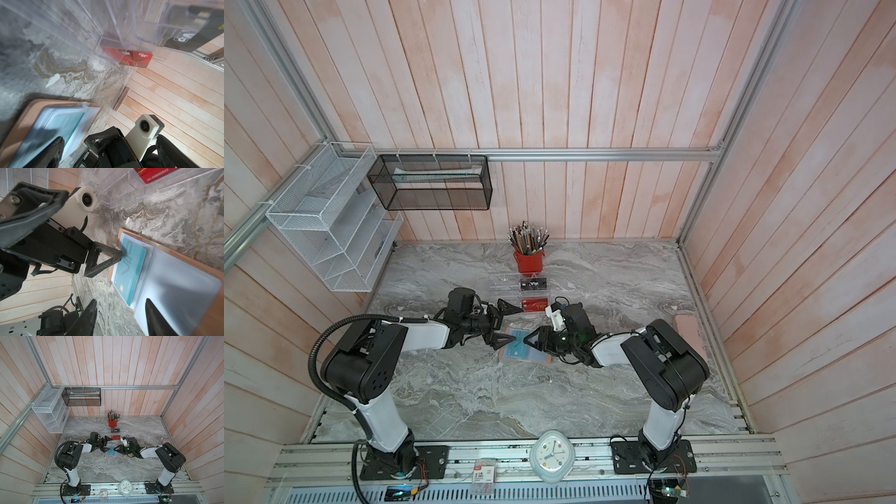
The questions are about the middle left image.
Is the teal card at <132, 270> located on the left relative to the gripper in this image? No.
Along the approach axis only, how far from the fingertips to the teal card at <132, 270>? The approach-axis offset between the TCP and the teal card at <132, 270> is 50 millimetres.
